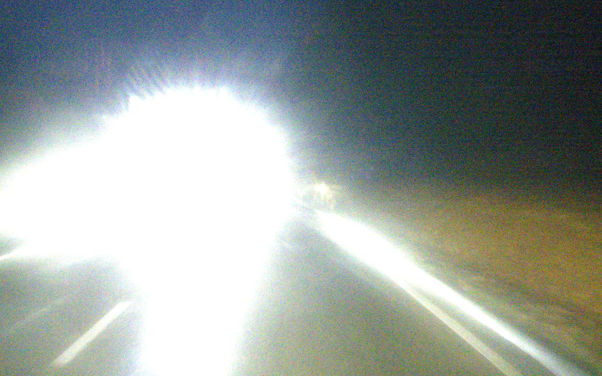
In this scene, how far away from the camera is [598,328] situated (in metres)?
10.3

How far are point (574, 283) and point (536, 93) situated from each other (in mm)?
15787

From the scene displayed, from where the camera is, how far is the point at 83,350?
9498 mm

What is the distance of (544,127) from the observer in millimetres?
27646

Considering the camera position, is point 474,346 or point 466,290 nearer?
point 474,346

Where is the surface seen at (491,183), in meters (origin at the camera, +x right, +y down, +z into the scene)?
(4.54, -0.10, 26.63)

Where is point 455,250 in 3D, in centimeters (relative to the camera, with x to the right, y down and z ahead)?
(282, 113, 2042)

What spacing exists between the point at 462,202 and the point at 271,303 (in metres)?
13.7

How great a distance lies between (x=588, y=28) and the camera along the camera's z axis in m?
23.7

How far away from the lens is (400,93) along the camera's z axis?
5555 cm

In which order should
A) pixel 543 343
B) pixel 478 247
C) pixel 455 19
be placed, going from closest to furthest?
pixel 543 343 → pixel 478 247 → pixel 455 19

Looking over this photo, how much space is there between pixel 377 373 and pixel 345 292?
5881mm

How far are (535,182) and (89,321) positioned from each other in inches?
519

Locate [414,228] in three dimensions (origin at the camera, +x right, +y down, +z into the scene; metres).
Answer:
(2.72, 0.96, 26.95)

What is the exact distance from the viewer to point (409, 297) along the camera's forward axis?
550 inches

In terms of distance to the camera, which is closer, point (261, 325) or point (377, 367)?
point (377, 367)

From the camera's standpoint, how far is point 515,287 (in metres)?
14.5

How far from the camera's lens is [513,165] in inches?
1167

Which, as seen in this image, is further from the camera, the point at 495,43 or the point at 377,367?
the point at 495,43

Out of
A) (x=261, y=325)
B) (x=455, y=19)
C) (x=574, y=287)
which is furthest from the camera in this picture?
(x=455, y=19)

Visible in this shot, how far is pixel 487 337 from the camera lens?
10.2m

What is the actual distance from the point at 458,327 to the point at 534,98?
815 inches

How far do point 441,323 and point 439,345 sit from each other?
1.44 metres
